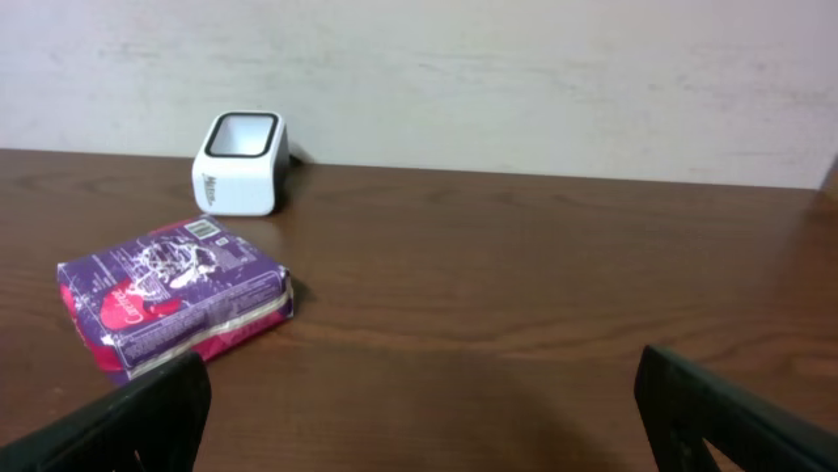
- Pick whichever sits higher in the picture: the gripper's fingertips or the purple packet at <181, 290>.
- In the picture, the purple packet at <181, 290> appears higher than the gripper's fingertips.
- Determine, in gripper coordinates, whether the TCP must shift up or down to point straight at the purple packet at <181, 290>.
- In gripper coordinates, pointing straight at the purple packet at <181, 290> requires the gripper to move down.
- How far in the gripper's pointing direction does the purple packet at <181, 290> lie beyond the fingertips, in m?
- Still 0.167 metres.
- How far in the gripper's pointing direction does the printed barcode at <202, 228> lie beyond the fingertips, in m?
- Still 0.249 metres.
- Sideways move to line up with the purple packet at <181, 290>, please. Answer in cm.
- I'd say 15.7 centimetres to the left.
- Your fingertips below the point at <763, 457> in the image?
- No.
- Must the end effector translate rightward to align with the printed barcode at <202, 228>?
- no
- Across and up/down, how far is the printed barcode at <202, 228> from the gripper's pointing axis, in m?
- Move the gripper 0.179 metres to the left and 0.071 metres down.
